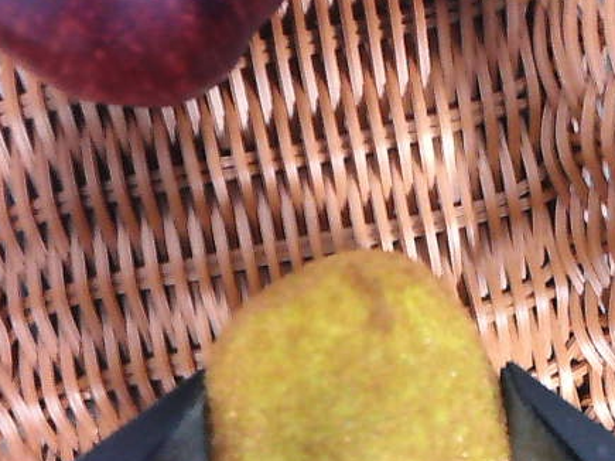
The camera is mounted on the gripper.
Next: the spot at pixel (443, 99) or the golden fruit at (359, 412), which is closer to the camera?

The golden fruit at (359, 412), by the look of it.

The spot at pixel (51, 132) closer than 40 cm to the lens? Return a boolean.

true

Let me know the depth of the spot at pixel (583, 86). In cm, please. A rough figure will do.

About 13 cm from the camera.

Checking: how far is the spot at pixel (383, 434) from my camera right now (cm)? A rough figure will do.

The depth is 10 cm.

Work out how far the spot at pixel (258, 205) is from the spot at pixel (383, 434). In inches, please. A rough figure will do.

3 in

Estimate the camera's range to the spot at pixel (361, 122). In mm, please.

About 150 mm from the camera.

